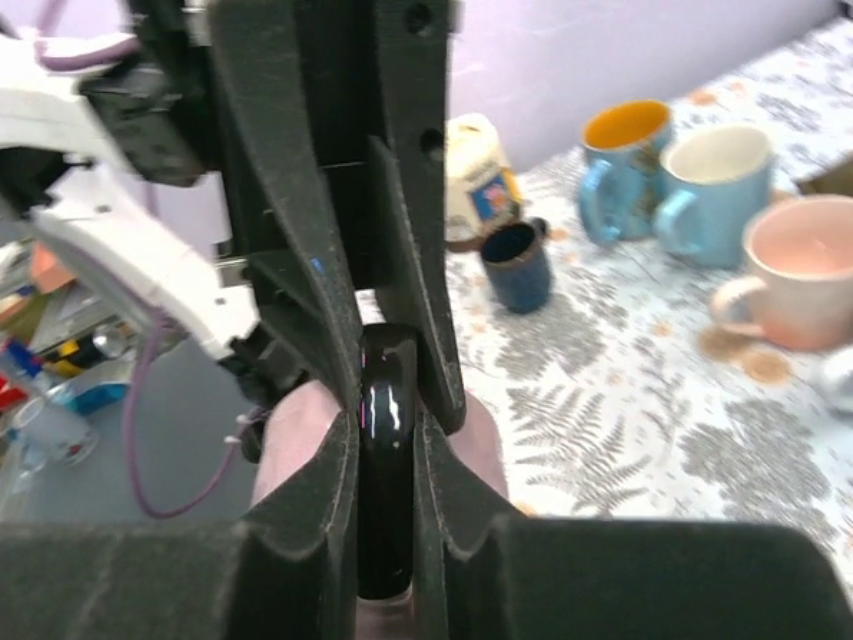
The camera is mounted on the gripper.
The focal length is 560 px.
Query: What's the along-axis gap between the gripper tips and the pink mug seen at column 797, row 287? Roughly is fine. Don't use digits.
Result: Twenty-one centimetres.
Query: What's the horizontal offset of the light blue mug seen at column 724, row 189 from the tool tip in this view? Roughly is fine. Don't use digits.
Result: Twenty-seven centimetres right.
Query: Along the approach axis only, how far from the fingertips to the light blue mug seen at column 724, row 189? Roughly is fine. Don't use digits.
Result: Thirty-one centimetres.
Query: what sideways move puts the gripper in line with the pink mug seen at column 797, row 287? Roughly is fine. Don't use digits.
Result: Twenty-eight centimetres right.
